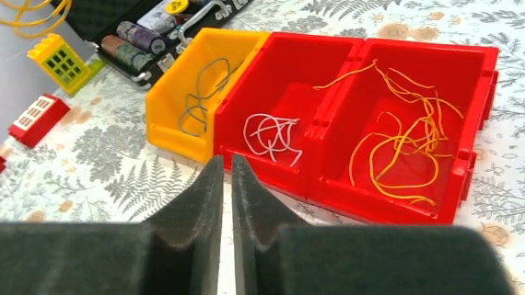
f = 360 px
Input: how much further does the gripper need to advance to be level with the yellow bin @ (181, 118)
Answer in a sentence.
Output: Projected onto the approach axis, the distance from the fingertips to the yellow bin @ (181, 118) comes to 9.8 inches.
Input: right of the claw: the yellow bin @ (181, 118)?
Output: no
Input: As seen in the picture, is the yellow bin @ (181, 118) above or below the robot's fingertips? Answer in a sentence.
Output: The yellow bin @ (181, 118) appears above the robot's fingertips in the picture.
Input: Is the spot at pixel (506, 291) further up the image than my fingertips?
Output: No.
